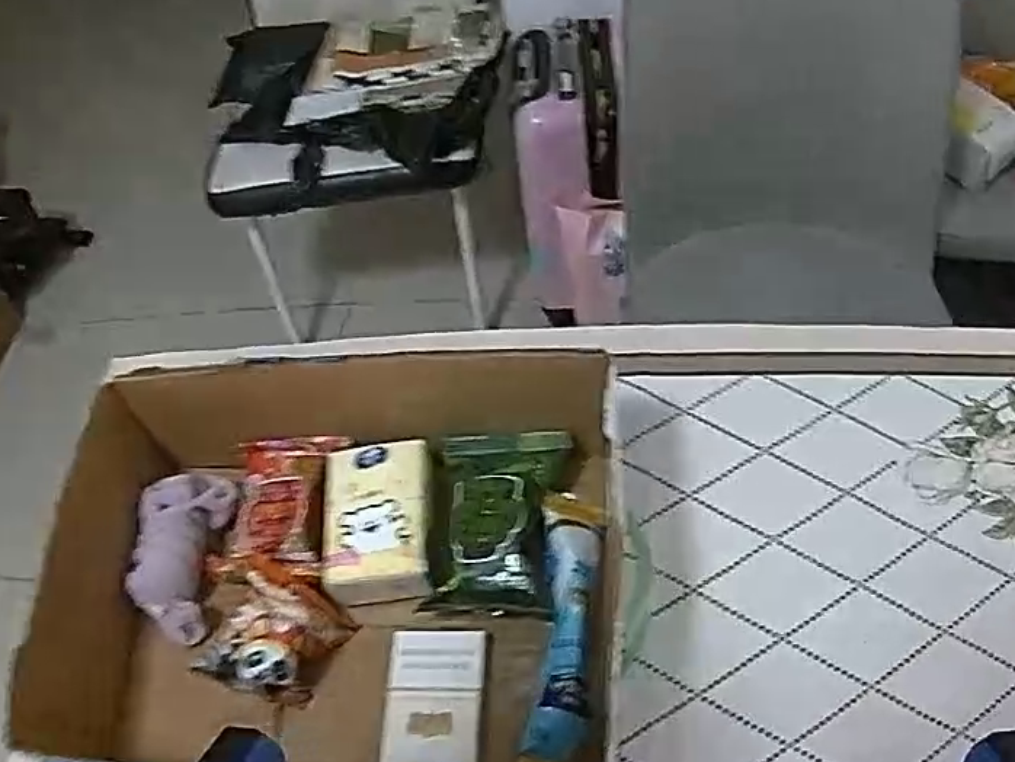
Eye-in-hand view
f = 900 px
Looking at a see-through print of this image from behind, is the purple plush toy to the left or right of the blue tube-shaped pack near (566, 647)? Answer: right
If this picture were rotated 180 degrees, would the green wipes pack near (500, 516) end up to the right or left of the purple plush toy? Answer: left
Suppose the image were accidentally flipped horizontally. Would the green wipes pack near (500, 516) then show up to the right or left of the orange snack packet near (287, 498)? Answer: left
